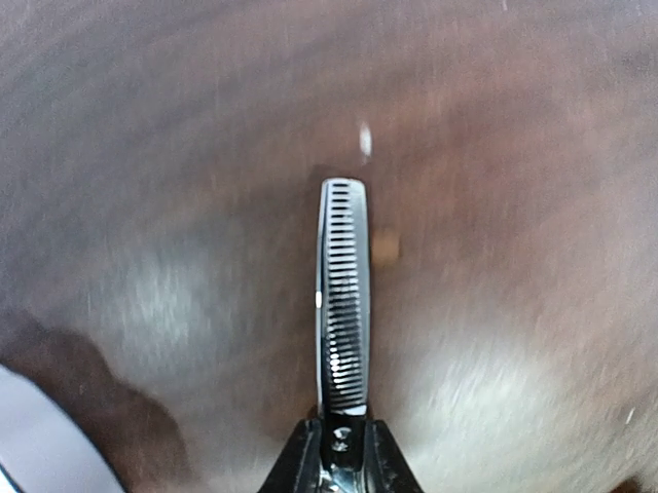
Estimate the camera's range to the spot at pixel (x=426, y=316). Somewhere near 3.6in.
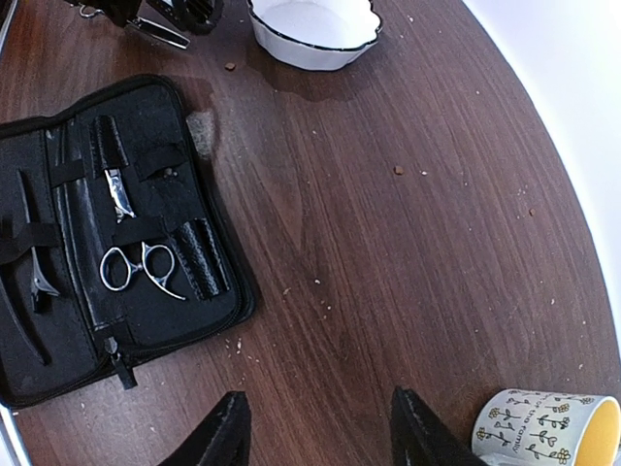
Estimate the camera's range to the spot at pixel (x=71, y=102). Somewhere near 9.0in.
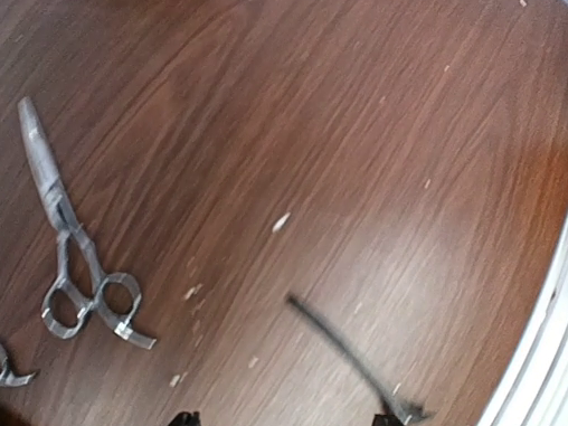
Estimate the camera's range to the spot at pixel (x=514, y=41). Somewhere near 10.1in.
